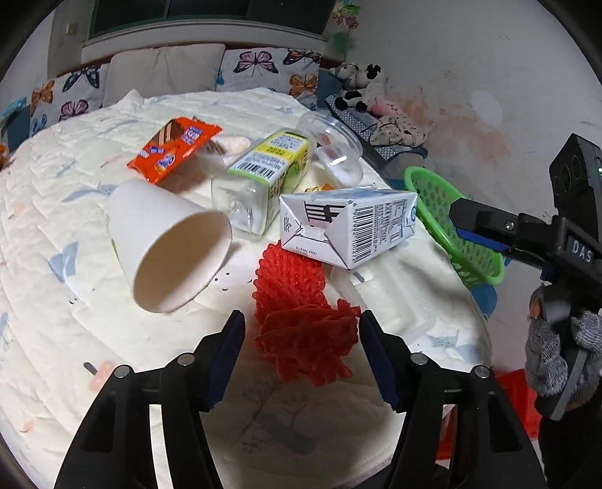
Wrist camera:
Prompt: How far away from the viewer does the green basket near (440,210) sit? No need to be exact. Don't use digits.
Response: four hundred sixty-two millimetres

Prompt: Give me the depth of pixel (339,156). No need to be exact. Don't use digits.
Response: two hundred twenty-one millimetres

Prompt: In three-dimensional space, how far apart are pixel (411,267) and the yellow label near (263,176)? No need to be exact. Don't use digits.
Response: one hundred seventy millimetres

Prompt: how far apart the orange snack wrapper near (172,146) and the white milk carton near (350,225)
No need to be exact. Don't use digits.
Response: one hundred eighty-seven millimetres

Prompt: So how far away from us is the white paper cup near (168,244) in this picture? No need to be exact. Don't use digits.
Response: one hundred seven millimetres

